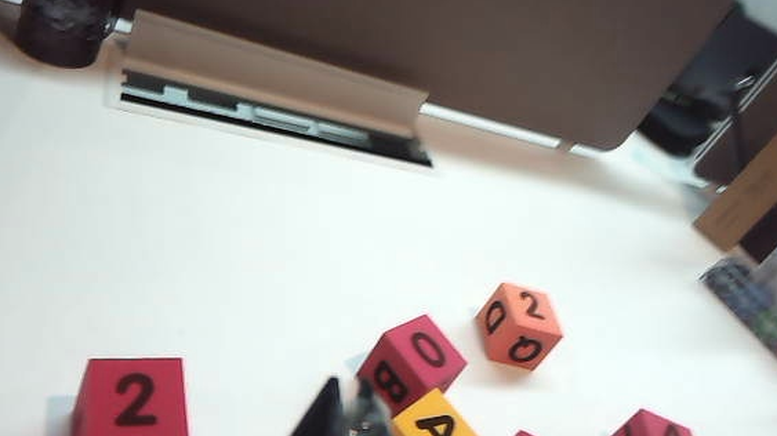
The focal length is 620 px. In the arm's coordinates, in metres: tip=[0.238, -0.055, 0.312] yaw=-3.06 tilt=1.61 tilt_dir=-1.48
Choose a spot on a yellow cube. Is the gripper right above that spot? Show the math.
Yellow cube: pixel (436, 433)
Where the gripper would land: below the image
Error right in the image ≈ 0.132 m
Error up in the image ≈ 0.216 m
Image right, in the arm's axes = (cos(yaw), sin(yaw)) = (cos(-3.06), sin(-3.06)) = (-0.997, -0.082)
Image up, in the arm's axes = (-sin(yaw), cos(yaw)) = (0.082, -0.997)
Move = error right · image right + error up · image up = 0.132 · (-0.997, -0.082) + 0.216 · (0.082, -0.997) = (-0.114, -0.226) m
Target = tip + move = (0.238, -0.055) + (-0.114, -0.226) = (0.124, -0.281) m
Distance to move = √((-0.114)² + (-0.226)²) = 0.253 m
Lined up (within 0.02 m)? 0.253 ≥ 0.02, so no
